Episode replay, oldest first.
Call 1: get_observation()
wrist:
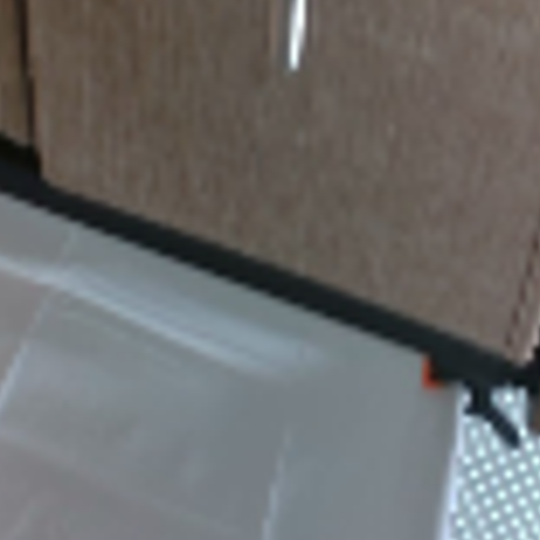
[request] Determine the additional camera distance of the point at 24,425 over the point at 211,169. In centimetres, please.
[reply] By about 39.7 cm.
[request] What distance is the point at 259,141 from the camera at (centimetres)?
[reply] It's about 32.1 cm away.
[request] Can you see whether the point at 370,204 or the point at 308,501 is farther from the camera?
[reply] The point at 308,501 sits farther back.
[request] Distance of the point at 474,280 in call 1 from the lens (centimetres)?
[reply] Around 32.4 cm.
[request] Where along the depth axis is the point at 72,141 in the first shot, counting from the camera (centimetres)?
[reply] Maybe 34.4 cm.
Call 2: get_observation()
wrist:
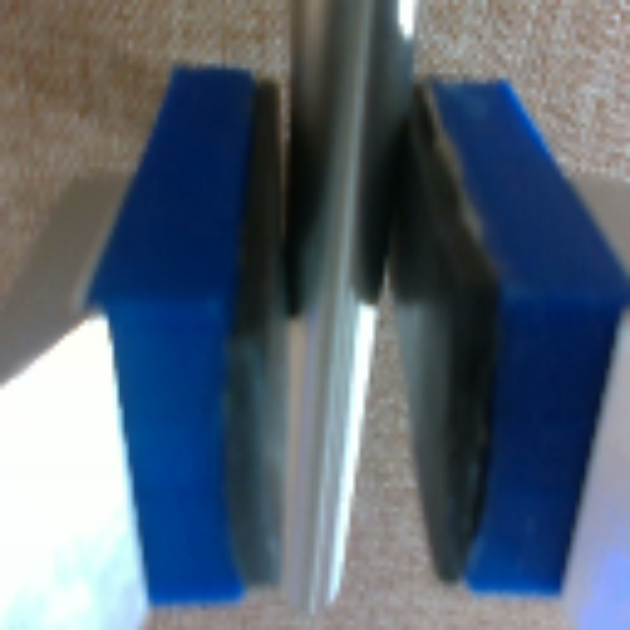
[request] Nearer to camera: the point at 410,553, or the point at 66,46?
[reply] The point at 66,46.
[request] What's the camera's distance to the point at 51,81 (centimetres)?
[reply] That's 12.2 cm.
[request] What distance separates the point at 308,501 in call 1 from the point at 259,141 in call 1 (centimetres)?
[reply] My estimate is 46.5 cm.
